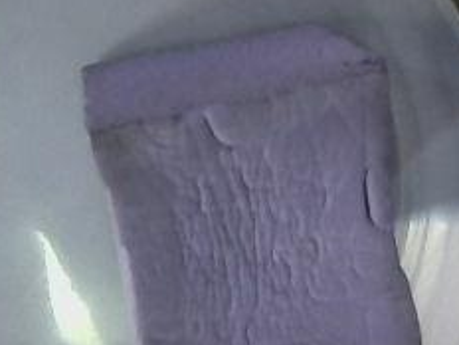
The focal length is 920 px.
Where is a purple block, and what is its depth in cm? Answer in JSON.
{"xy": [258, 215], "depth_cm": 17.5}
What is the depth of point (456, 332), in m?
0.228
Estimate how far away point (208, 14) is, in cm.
22.1
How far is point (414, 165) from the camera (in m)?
0.228
